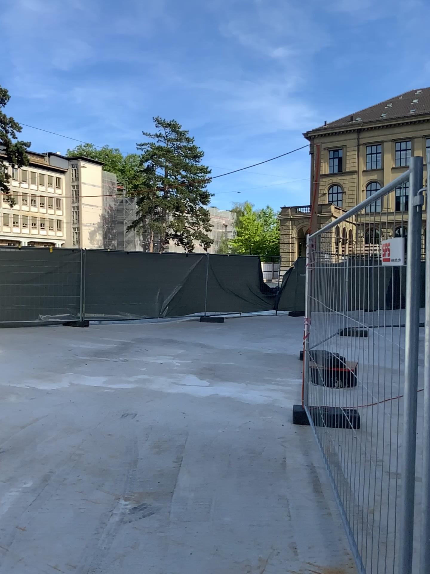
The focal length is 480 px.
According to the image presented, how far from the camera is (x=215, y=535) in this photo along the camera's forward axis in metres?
2.87

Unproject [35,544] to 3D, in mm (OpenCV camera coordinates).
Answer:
(-1026, 1519, 2738)

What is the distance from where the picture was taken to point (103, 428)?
4.61 meters

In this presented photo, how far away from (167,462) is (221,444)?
0.63m

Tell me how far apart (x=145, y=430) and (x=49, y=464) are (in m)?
1.03

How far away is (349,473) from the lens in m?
3.69

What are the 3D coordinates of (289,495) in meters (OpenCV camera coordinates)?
(0.53, 1.52, 3.37)

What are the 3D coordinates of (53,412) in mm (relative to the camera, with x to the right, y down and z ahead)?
(-1674, 1375, 4965)

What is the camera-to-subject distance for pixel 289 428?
4.80 metres

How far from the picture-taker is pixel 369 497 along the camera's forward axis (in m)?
3.24

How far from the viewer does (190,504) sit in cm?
323

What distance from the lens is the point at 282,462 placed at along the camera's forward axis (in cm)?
395

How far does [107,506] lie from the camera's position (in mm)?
3176

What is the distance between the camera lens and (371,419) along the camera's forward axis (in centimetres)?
321
